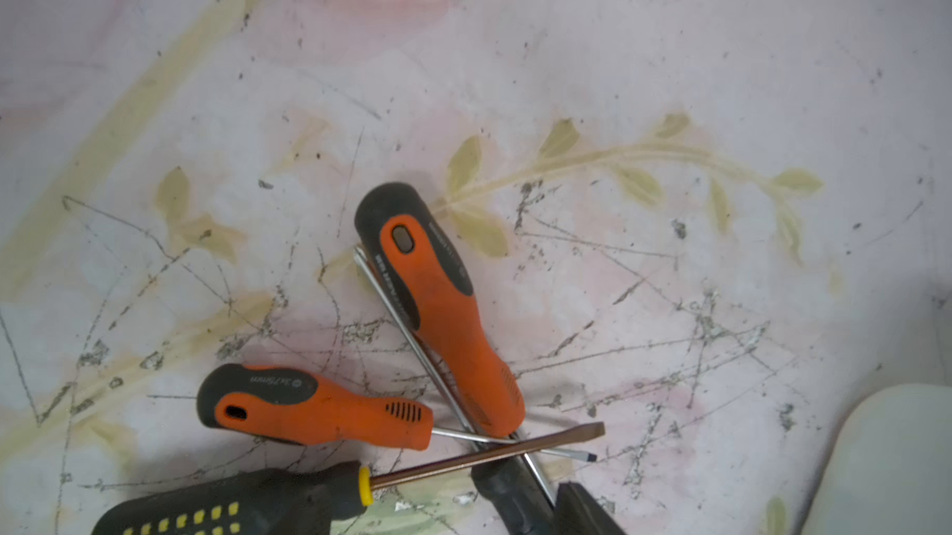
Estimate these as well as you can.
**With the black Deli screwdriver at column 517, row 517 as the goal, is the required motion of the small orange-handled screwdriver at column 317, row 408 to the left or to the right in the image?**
right

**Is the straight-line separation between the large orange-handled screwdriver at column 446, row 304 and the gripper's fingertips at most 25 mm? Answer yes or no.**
no

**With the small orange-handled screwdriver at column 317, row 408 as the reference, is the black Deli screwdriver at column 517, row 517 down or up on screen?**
down

